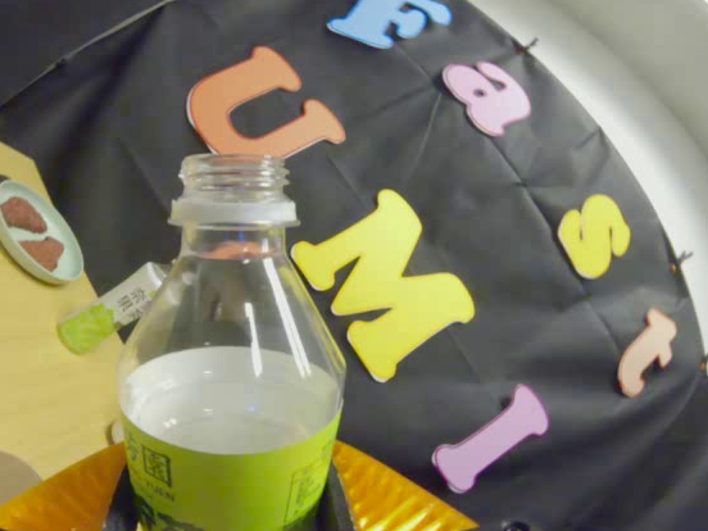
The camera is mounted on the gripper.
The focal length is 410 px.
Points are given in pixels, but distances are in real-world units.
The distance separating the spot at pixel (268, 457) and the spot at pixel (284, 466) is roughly 0.7 centimeters.
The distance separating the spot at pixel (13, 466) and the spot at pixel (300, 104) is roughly 90.0 centimeters.
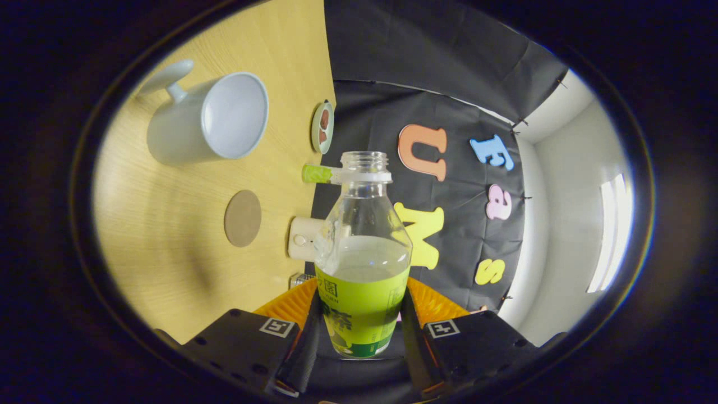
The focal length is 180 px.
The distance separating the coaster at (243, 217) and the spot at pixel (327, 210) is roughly 49.2 centimeters.
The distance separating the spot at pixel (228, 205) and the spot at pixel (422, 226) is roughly 77.2 centimeters.
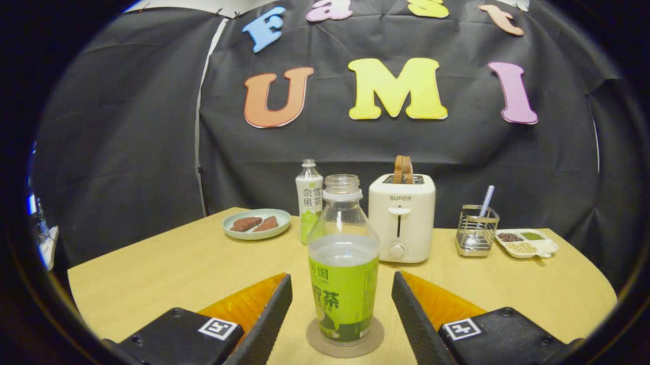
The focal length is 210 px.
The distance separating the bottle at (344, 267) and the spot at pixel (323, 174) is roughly 59.9 centimeters.
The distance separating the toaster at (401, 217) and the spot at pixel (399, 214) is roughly 1.2 centimeters.
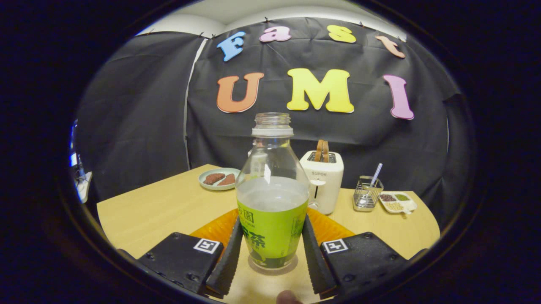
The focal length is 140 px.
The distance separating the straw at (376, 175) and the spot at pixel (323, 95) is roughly 46.9 centimeters.
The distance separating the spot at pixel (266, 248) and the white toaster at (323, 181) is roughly 27.9 centimeters.
